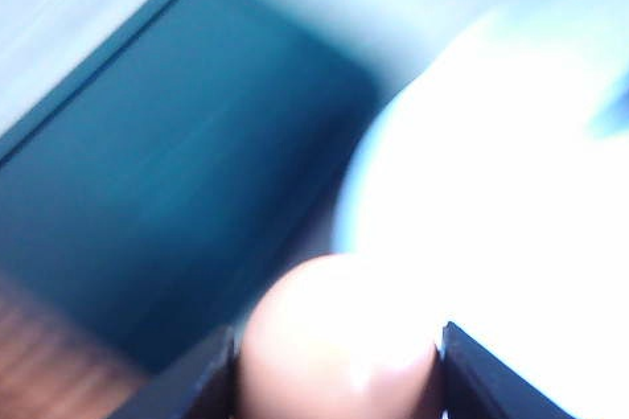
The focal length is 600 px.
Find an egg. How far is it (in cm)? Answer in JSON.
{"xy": [338, 394], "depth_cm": 9.2}
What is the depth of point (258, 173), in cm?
35.1
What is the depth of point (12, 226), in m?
0.312
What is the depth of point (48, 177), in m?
0.327
